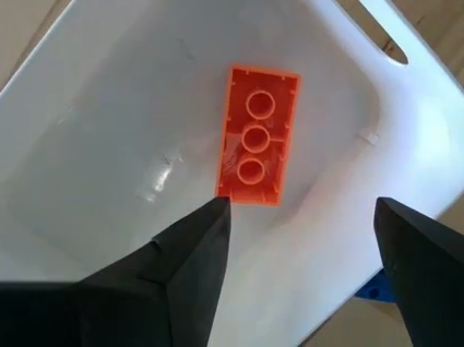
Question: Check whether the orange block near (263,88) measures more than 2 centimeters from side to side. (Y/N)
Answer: Y

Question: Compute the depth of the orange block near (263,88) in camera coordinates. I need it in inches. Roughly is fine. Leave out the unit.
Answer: 6

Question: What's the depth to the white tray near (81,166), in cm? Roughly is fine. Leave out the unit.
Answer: 18

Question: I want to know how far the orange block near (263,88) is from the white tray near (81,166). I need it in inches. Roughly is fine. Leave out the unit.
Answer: 4

